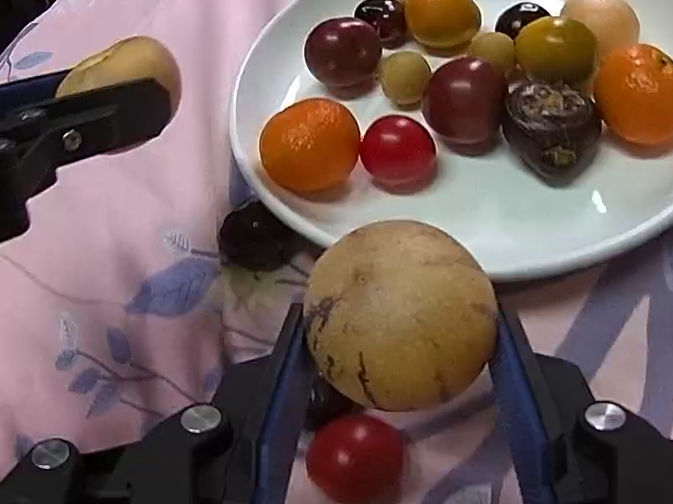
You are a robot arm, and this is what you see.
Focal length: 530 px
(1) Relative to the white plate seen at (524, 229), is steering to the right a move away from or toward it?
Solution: Toward.
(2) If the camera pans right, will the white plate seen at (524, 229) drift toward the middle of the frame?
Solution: Yes.
